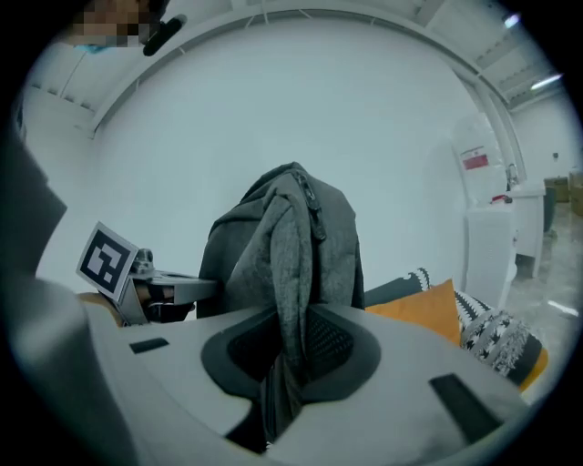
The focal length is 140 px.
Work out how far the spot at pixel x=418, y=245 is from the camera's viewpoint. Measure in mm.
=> 525 millimeters, roughly.
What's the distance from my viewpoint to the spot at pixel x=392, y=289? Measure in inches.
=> I'd say 19.9 inches.
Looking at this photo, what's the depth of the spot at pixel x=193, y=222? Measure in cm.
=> That's 56.1 centimeters.
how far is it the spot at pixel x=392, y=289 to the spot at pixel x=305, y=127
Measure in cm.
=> That's roughly 80.1 centimeters.
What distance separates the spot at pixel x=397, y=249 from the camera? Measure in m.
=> Estimated at 0.532 meters.
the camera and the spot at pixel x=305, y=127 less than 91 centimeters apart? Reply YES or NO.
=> YES.
